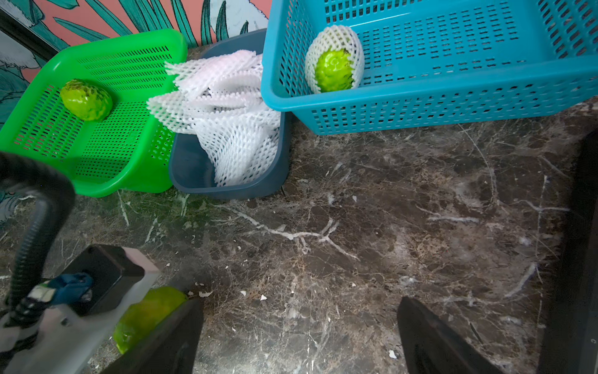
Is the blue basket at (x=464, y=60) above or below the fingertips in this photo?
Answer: Above.
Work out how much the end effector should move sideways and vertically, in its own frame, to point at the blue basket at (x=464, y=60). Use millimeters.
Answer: Right 227 mm, up 111 mm.
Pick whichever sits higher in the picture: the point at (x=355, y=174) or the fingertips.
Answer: The point at (x=355, y=174).
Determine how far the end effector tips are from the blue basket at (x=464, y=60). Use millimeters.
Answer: 369 mm.
